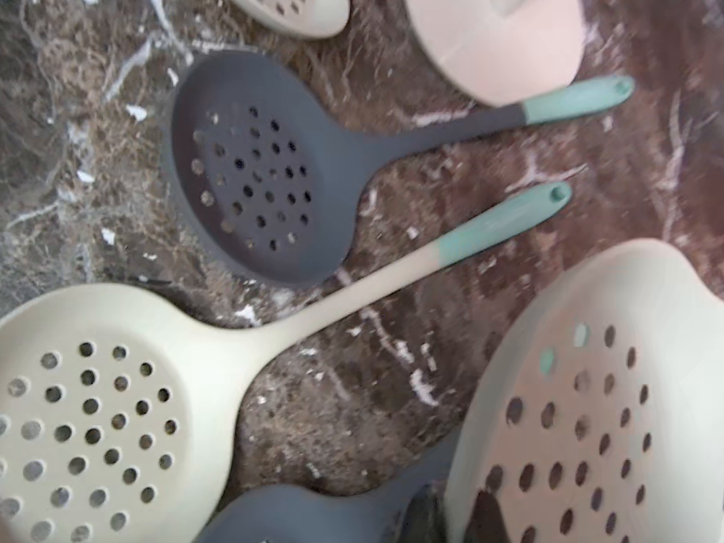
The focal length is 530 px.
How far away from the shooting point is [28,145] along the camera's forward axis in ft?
0.798

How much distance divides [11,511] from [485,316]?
217mm

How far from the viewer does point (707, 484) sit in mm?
135

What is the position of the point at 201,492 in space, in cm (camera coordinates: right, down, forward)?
(-6.2, 8.1, 23.7)

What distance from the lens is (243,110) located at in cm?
24.9

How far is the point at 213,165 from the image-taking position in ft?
0.756

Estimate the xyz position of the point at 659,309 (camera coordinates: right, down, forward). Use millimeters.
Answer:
(71, 8, 119)

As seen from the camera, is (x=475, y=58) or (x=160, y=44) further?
(x=475, y=58)

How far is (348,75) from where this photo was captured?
29.1cm

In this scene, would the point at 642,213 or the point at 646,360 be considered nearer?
the point at 646,360

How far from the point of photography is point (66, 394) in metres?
0.218

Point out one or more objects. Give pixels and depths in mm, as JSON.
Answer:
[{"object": "cream skimmer", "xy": [595, 433], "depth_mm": 120}]

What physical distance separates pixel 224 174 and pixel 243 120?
30 mm

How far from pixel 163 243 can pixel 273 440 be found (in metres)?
0.098

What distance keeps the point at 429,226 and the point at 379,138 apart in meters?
0.054

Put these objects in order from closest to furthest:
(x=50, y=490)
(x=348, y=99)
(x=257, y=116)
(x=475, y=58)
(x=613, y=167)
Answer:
(x=50, y=490)
(x=257, y=116)
(x=348, y=99)
(x=475, y=58)
(x=613, y=167)

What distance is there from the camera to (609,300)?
0.112 meters

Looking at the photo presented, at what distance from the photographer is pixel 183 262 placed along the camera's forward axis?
0.848ft
